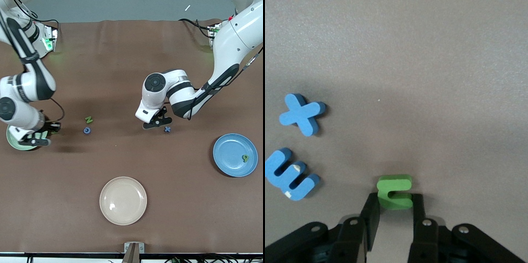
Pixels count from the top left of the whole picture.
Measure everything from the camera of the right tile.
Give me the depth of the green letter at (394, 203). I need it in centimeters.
15.0
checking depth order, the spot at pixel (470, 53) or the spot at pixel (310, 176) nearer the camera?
spot at pixel (470, 53)
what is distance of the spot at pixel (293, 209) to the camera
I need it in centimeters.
16.6
